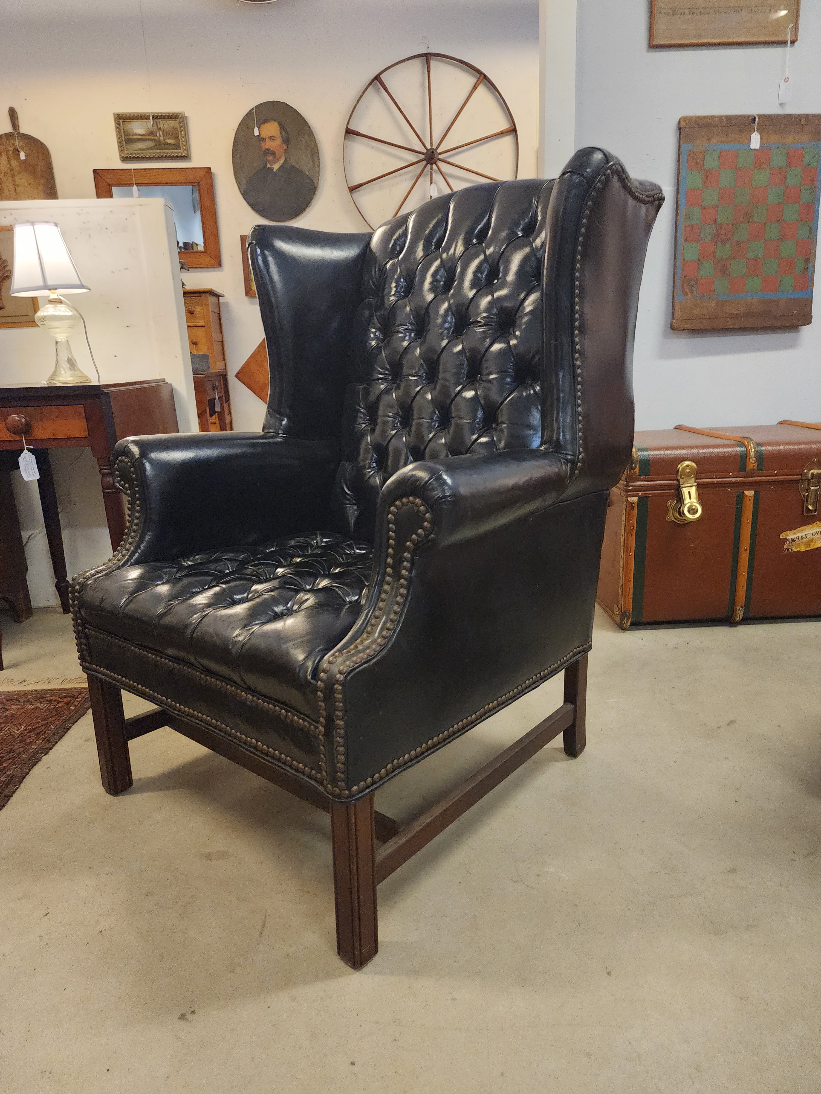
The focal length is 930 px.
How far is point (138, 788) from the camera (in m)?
1.872
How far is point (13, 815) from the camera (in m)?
1.803
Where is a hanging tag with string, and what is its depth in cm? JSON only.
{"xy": [786, 80], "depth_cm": 268.0}
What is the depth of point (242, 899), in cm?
156.9
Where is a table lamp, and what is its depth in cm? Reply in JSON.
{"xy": [53, 280], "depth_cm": 245.2}
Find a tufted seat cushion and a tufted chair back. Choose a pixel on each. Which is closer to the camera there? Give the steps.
Tufted seat cushion: pixel (241, 611), depth ≈ 149.2 cm
Tufted chair back: pixel (446, 340), depth ≈ 183.9 cm
Compare the depths: 149.2 < 183.9
Answer: tufted seat cushion
